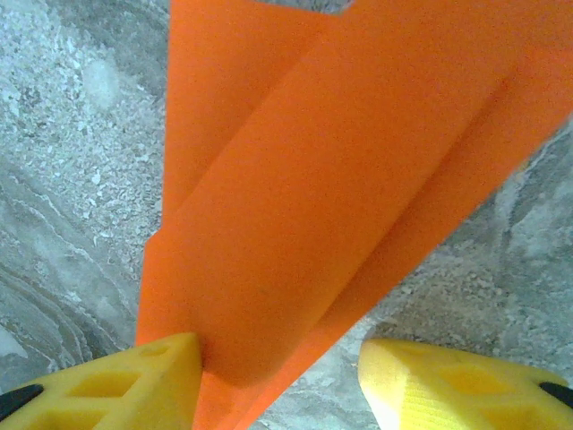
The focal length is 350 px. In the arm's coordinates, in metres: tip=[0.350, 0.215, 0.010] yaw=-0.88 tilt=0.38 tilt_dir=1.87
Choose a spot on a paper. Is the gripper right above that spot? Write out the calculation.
Paper: at (312, 179)
Spot straight below the gripper: (291, 347)
Gap right in the image ~ 0.007 m
Gap up in the image ~ 0.046 m
Image right, in the arm's axes = (cos(yaw), sin(yaw)) = (cos(-0.88), sin(-0.88)) = (0.637, -0.771)
Image up, in the arm's axes = (-sin(yaw), cos(yaw)) = (0.771, 0.637)
Move = gap right * image right + gap up * image up = 0.007 * (0.637, -0.771) + 0.046 * (0.771, 0.637) = (0.040, 0.024) m
New position = tip + move = (0.350, 0.215) + (0.040, 0.024) = (0.390, 0.239) m
Distance to move = sqrt(0.040**2 + 0.024**2) = 0.047 m
Lined up (within 0.02 m)? 0.047 >= 0.02, so no
